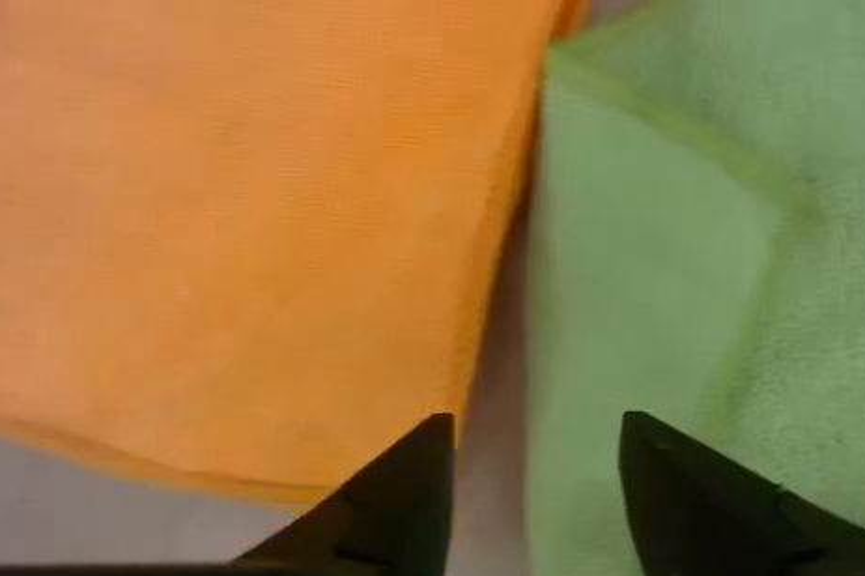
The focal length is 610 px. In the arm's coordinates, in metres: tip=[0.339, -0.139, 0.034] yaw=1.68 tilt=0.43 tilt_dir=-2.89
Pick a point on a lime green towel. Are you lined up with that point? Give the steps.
Lime green towel: pixel (802, 223)
Where the gripper would land: (531, 436)
Offset right in the image ~ 0.064 m
Offset up in the image ~ 0.049 m
Image right, in the arm's axes = (cos(yaw), sin(yaw)) = (cos(1.68), sin(1.68)) = (-0.109, 0.994)
Image up, in the arm's axes = (-sin(yaw), cos(yaw)) = (-0.994, -0.109)
Move = offset right * image right + offset up * image up = 0.064 * (-0.109, 0.994) + 0.049 * (-0.994, -0.109) = (-0.056, 0.058) m
Goal = tip + move = (0.339, -0.139) + (-0.056, 0.058) = (0.283, -0.081) m
Distance to move = sqrt((-0.056)**2 + 0.058**2) = 0.081 m
Lined up (within 0.02 m)? 0.081 >= 0.02, so no
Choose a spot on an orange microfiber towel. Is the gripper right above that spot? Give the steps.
Orange microfiber towel: pixel (197, 180)
Where the gripper would land: (531, 436)
Offset right in the image ~ -0.088 m
Offset up in the image ~ 0.067 m
Image right, in the arm's axes = (cos(yaw), sin(yaw)) = (cos(1.68), sin(1.68)) = (-0.109, 0.994)
Image up, in the arm's axes = (-sin(yaw), cos(yaw)) = (-0.994, -0.109)
Move = offset right * image right + offset up * image up = -0.088 * (-0.109, 0.994) + 0.067 * (-0.994, -0.109) = (-0.057, -0.095) m
Goal = tip + move = (0.339, -0.139) + (-0.057, -0.095) = (0.282, -0.234) m
Distance to move = sqrt((-0.057)**2 + (-0.095)**2) = 0.111 m
Lined up (within 0.02 m)? 0.111 >= 0.02, so no
